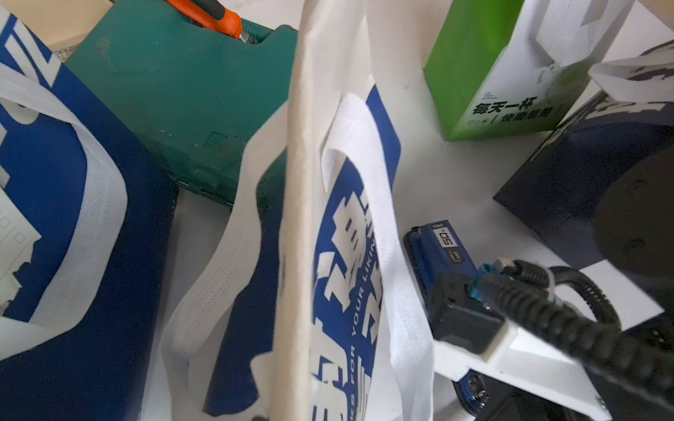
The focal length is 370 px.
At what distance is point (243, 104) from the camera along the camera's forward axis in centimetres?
33.1

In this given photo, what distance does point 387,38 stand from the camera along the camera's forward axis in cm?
48.4

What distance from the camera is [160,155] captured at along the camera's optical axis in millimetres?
305

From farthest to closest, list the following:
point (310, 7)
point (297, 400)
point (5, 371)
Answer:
point (5, 371)
point (310, 7)
point (297, 400)

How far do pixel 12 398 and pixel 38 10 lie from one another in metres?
0.422

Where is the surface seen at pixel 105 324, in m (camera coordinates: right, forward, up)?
(-0.143, 0.202, -0.066)

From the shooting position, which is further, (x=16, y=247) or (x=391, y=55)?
(x=391, y=55)

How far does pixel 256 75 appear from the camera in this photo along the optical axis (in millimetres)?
347

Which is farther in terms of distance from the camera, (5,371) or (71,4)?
(71,4)

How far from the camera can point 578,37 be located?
1.045 feet

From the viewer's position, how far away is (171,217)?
0.973 ft

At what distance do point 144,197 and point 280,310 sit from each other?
21.4cm

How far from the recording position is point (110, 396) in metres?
0.201

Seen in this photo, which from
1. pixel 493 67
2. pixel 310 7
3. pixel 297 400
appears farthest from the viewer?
pixel 493 67

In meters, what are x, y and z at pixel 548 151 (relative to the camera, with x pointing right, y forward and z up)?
(0.172, 0.339, 0.045)

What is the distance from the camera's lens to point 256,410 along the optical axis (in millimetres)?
105

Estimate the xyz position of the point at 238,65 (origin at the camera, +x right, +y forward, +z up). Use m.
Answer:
(-0.098, 0.349, 0.131)

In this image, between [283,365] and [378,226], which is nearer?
[283,365]

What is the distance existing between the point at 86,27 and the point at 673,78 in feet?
1.849

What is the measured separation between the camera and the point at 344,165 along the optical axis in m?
0.158

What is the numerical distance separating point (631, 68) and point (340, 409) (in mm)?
332

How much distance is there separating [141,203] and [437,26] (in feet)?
1.407

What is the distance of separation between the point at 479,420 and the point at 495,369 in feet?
0.176
